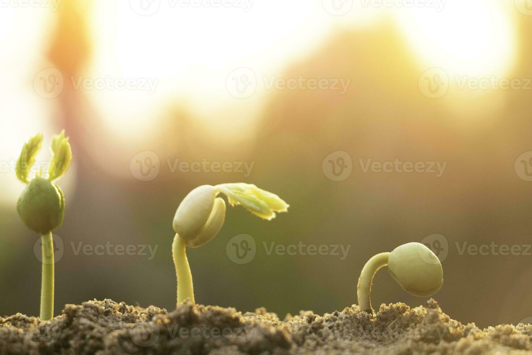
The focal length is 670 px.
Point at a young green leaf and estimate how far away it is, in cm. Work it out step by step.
Pixel: (253, 199)
Edge pixels: (215, 186), (286, 211)
Size in the image = √((286 − 215)² + (211 − 186)²) = 75 px
Physical size ≈ 1.7 cm
Depth = focal length × physical size ÷ size in the image = 670 × 1.7 ÷ 75 = 15.2 cm
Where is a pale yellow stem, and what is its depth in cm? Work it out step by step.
Pixel: (182, 270)
Edge pixels: (176, 233), (186, 298)
Size in the image = √((186 − 176)² + (298 − 233)²) = 66 px
Physical size ≈ 1.5 cm
Depth = focal length × physical size ÷ size in the image = 670 × 1.5 ÷ 66 = 15.2 cm
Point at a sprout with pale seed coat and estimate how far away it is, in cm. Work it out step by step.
Pixel: (43, 206)
Edge pixels: (41, 134), (46, 320)
Size in the image = √((46 − 41)² + (320 − 134)²) = 186 px
Physical size ≈ 4.3 cm
Depth = focal length × physical size ÷ size in the image = 670 × 4.3 ÷ 186 = 15.5 cm
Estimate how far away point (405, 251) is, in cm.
15.3
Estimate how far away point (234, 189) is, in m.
0.150
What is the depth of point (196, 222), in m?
0.145
